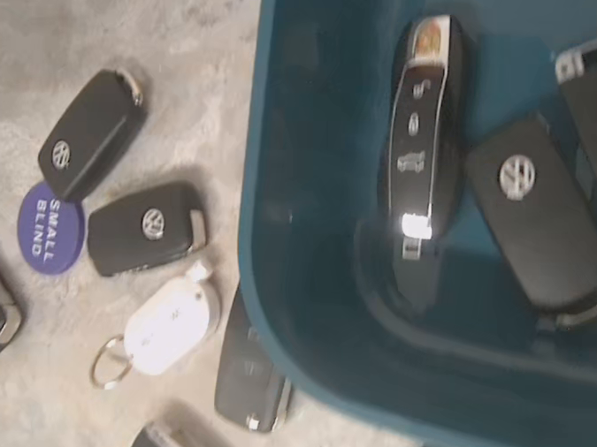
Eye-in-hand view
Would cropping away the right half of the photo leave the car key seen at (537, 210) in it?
no
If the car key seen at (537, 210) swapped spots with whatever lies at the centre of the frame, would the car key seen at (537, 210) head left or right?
left
